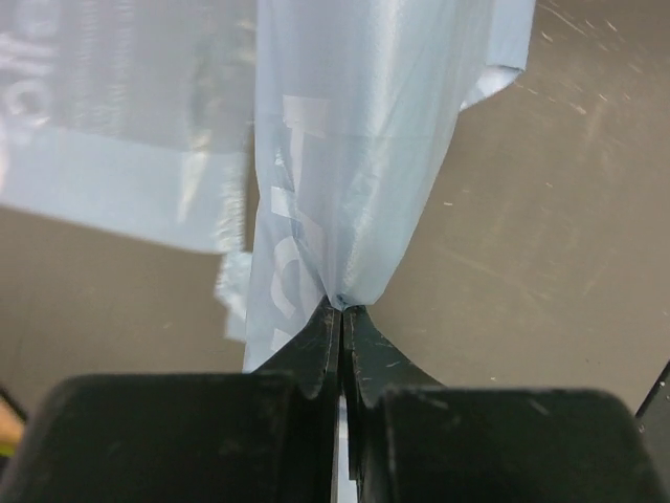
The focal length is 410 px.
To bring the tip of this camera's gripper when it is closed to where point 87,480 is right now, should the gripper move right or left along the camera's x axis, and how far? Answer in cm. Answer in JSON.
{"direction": "left", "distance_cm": 1.9}

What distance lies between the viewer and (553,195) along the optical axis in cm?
29.4

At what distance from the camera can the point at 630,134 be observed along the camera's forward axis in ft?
0.92

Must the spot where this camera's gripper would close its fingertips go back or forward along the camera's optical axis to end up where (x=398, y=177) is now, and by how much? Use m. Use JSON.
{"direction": "back", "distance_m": 0.025}

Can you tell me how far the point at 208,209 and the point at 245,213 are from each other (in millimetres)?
34

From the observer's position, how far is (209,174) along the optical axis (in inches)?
13.62

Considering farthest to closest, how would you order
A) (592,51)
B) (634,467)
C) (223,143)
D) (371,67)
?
(223,143) → (592,51) → (371,67) → (634,467)

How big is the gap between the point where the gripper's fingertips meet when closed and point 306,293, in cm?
1.5

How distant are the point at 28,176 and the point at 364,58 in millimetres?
409

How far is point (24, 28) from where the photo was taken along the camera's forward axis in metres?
0.37

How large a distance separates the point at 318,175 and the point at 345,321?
4.9cm

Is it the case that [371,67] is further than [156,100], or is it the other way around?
[156,100]

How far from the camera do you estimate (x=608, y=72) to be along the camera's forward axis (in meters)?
0.28

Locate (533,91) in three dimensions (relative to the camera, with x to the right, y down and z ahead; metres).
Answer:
(0.137, -0.114, 0.288)

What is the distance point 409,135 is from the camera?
4.77 inches

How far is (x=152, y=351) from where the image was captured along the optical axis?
381 millimetres

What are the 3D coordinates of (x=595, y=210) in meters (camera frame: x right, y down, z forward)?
(0.182, -0.030, 0.290)

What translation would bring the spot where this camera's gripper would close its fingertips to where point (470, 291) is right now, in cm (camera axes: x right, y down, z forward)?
(9.9, 1.1, 16.5)

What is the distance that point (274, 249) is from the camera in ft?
0.55

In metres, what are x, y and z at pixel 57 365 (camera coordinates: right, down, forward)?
(-0.284, 0.113, 0.406)

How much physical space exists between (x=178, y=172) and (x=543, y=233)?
299mm

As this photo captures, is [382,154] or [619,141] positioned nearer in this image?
[382,154]

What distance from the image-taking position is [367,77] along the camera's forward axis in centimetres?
11.3

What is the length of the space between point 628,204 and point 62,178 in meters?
0.47

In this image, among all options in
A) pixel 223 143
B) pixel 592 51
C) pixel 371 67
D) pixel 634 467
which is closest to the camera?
pixel 634 467

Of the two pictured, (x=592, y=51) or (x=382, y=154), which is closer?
(x=382, y=154)

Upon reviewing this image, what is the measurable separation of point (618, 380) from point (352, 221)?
11.36 inches
